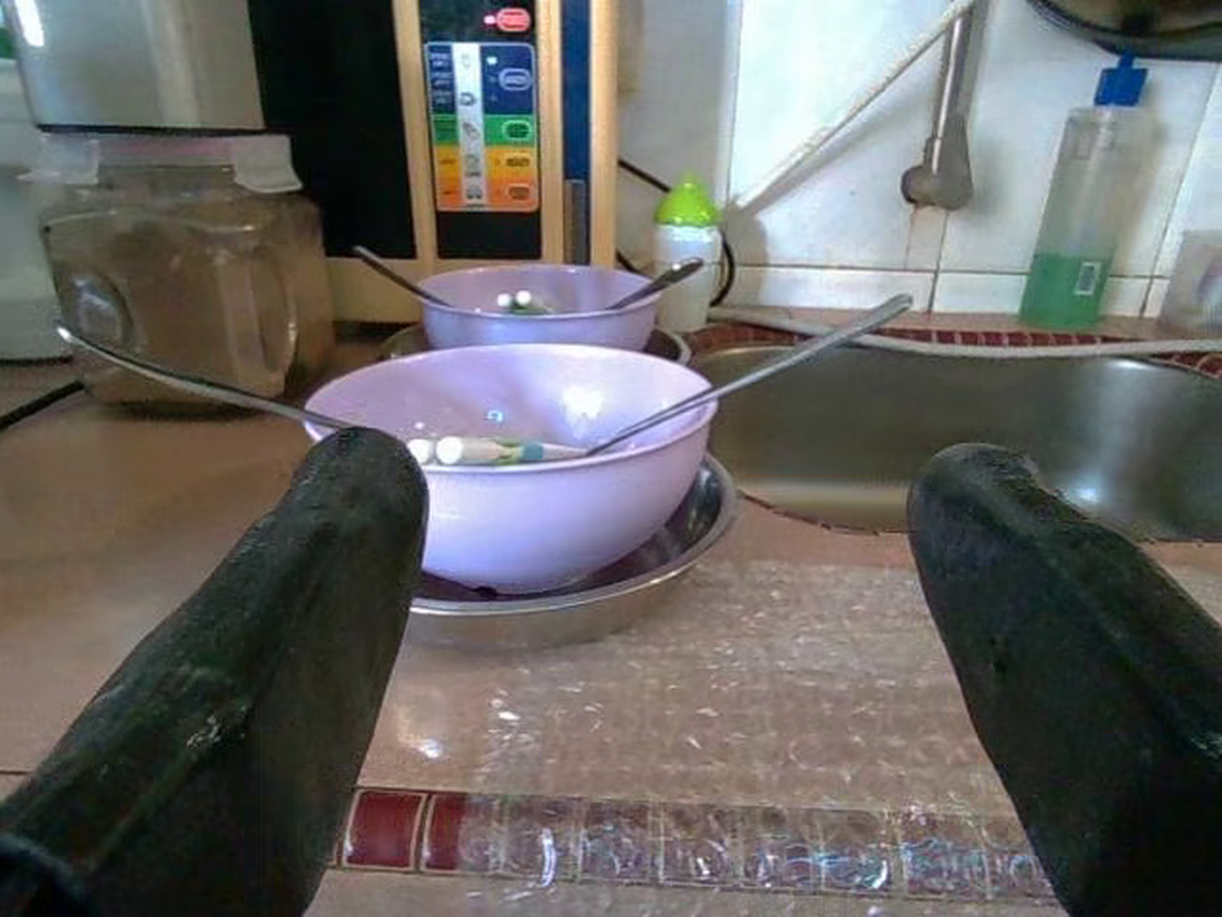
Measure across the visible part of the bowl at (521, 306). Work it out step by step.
Actual size ≈ 12.7 cm
Edges: (422, 305), (655, 308)
Size in pixels = √((655 − 422)² + (308 − 305)²) = 233 px
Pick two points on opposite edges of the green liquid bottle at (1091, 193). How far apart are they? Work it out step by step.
Actual size ≈ 6.2 cm
Edges: (1053, 183), (1130, 204)
Size in pixels = √((1130 − 1053)² + (204 − 183)²) = 80 px
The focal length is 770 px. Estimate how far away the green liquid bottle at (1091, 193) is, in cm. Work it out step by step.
Depth = focal length × actual size / size in pixels = 770 × 6.2 / 80 = 59.7 cm
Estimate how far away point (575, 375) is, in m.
0.344
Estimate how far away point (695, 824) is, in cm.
19.6
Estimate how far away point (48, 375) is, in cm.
49.4
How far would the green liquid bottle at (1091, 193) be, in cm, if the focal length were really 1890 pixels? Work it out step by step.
Depth = focal length × actual size / size in pixels = 1890 × 6.2 / 80 = 146.5 cm
